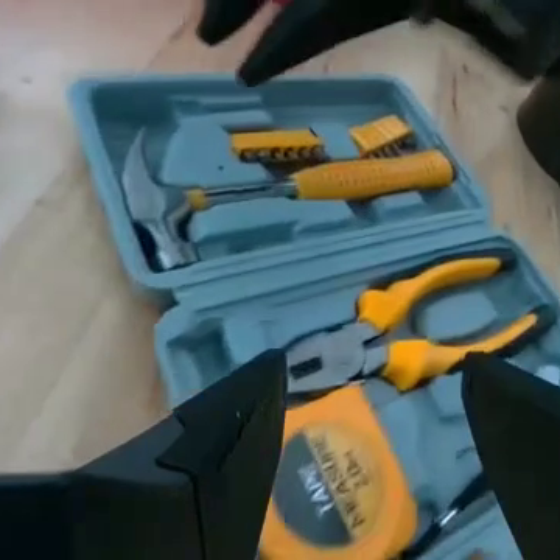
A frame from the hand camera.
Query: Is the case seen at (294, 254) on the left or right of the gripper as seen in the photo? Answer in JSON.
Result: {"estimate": "left"}
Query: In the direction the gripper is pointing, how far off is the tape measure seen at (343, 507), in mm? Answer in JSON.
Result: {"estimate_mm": 37}
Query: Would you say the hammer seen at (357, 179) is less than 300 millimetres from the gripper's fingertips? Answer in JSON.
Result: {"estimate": true}
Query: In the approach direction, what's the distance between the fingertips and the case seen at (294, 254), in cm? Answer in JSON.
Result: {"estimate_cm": 12.0}
